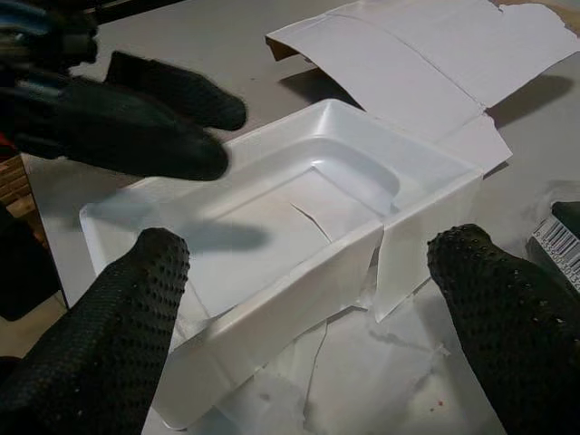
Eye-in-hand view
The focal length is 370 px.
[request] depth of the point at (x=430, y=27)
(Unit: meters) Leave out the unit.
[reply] 0.233
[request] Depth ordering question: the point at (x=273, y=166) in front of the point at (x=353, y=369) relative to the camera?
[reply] No
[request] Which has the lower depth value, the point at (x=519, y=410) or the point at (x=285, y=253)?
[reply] point at (x=519, y=410)
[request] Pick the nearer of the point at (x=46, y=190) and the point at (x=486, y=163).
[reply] point at (x=486, y=163)
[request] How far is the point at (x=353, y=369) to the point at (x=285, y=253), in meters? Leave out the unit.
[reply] 0.057
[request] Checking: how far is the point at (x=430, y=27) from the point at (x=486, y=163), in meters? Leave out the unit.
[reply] 0.109
